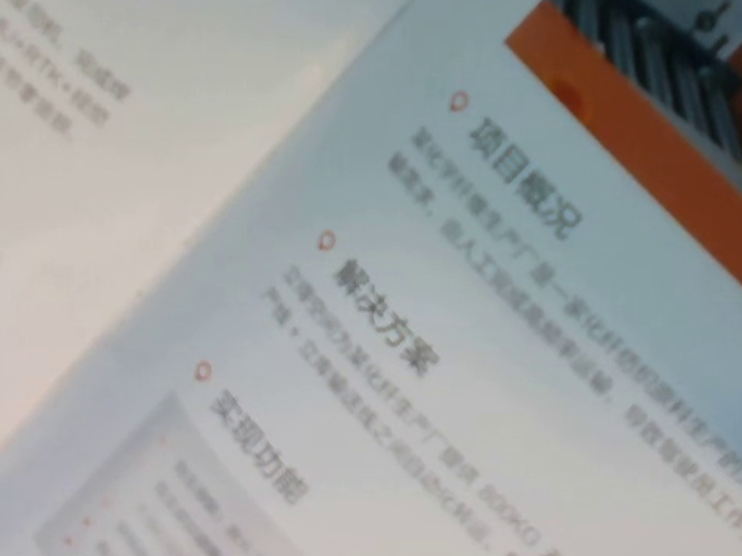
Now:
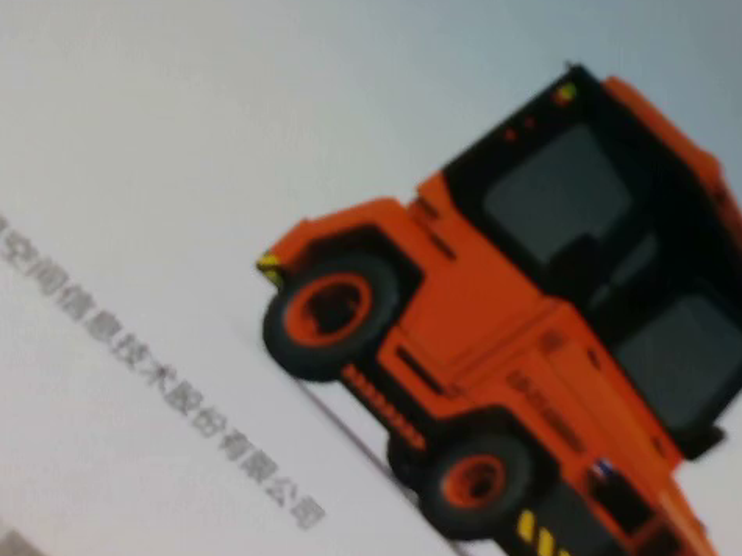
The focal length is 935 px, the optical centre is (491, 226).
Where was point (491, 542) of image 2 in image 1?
out of view
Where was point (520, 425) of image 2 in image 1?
out of view
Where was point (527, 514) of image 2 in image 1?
out of view
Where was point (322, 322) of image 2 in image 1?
out of view
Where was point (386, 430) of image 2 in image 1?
out of view
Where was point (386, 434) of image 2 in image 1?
out of view
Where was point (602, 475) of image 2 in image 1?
out of view
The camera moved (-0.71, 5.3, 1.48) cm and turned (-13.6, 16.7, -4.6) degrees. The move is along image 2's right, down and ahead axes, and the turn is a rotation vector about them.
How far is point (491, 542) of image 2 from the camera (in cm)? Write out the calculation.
In image 1: out of view, so can't triangulate
Estimated depth ≈ 14.4 cm
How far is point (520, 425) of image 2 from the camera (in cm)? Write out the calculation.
In image 1: out of view, so can't triangulate
Estimated depth ≈ 14.0 cm
